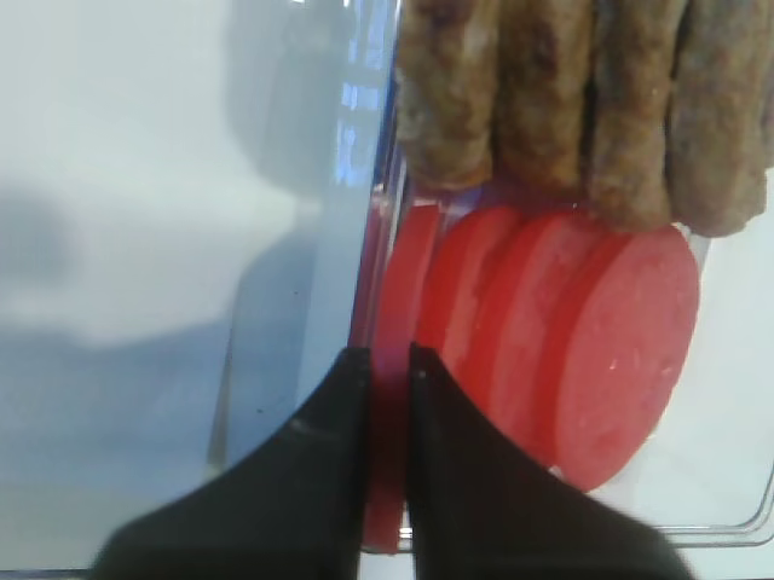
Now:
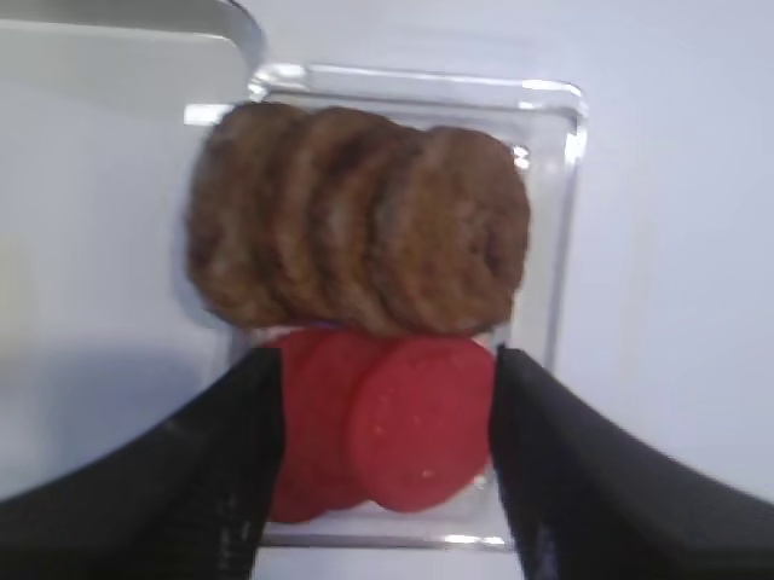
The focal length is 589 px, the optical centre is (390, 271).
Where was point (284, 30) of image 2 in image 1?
out of view
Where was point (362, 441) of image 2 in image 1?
[564, 392]
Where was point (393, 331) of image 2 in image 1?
[661, 218]
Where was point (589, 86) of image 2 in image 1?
out of view
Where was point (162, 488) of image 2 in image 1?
on the gripper
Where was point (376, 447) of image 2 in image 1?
[575, 400]
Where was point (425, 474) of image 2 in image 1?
[610, 435]
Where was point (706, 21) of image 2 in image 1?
out of view
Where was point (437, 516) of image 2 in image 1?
hidden
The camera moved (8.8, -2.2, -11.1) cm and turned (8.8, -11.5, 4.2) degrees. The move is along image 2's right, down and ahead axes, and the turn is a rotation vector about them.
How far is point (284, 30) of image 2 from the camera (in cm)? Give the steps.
Match in image 1: out of view, so can't triangulate
Estimated depth ≈ 27.5 cm
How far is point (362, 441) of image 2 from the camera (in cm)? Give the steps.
Match in image 1: (564, 392)
Lens distortion: small
Without the rotation = (564, 392) rotated by (-8.8, 11.5, -4.2) degrees = (728, 486)
Shift in x = 728 - 362 = 366 px
Pixels from centre = 728 - 390 = 338 px
Depth = (focal length × move right - pixels from centre × move ahead) / shift = (589 × 8.8 - 338 × (-11.1)) / 366 = (5183.2 - (-3751.8)) / 366 = 8935 / 366 = 24.4 cm
